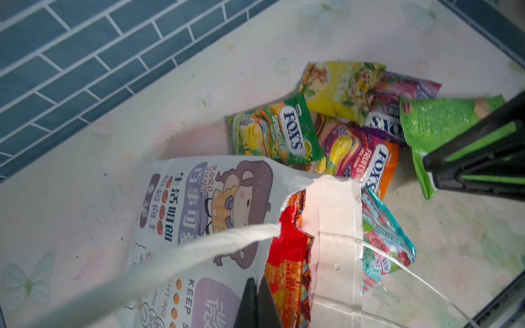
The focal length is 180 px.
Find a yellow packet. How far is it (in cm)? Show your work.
Position in the image: (338, 84)
Edges: (331, 116), (347, 62)
Apparent size = √((347 - 331)² + (116 - 62)²) = 56 px
True size ≈ 11.8 cm
Depth = focal length · true size / apparent size = 180 · 11.8 / 56 = 37.9 cm
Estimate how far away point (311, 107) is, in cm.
36.9
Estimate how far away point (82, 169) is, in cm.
40.0
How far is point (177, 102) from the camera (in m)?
0.421
